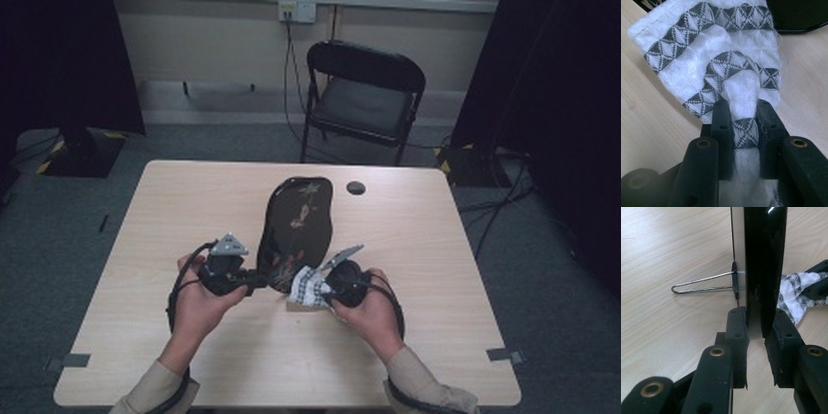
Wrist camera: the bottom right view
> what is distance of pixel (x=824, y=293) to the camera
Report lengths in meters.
about 0.191 m
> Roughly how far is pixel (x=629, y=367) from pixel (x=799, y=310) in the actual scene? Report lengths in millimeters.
about 177 mm
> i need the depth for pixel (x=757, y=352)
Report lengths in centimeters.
about 19.2 cm
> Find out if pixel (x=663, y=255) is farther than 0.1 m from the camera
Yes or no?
yes
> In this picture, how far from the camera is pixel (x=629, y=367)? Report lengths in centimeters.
about 17.2 cm
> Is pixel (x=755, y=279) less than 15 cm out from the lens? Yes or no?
yes
